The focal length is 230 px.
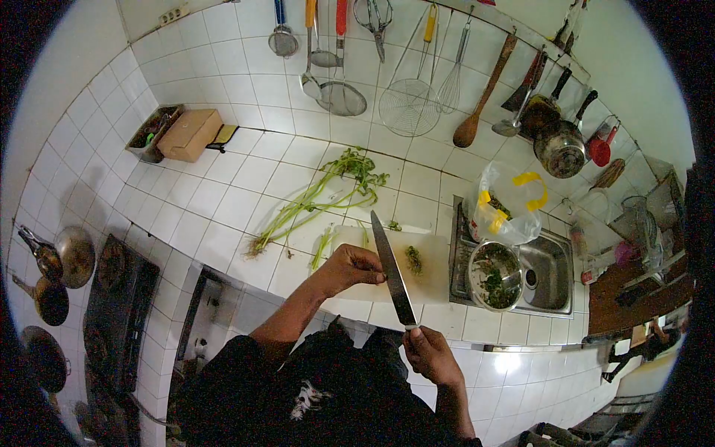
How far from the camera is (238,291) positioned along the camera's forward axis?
134.1cm

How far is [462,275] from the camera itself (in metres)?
0.688

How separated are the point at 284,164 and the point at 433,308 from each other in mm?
725

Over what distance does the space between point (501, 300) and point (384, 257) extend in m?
0.578

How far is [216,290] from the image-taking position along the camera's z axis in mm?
1193

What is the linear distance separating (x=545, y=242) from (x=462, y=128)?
31.75 inches

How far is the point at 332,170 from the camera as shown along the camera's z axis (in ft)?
2.688

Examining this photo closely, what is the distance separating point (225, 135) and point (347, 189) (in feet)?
2.105

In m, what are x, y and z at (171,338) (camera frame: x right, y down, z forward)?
(-0.804, 0.526, 0.689)

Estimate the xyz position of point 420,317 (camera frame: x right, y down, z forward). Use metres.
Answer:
(0.208, 0.292, 0.631)

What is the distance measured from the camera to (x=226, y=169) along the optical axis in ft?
2.681

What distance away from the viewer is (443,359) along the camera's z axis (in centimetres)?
29.2

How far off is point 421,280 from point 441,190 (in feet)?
1.159

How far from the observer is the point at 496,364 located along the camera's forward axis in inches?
50.05

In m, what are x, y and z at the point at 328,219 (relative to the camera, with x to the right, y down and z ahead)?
(-0.073, -0.005, 0.747)

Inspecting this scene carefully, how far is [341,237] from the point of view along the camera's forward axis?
2.335ft

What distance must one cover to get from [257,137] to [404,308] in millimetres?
902

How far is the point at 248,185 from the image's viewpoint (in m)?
0.783
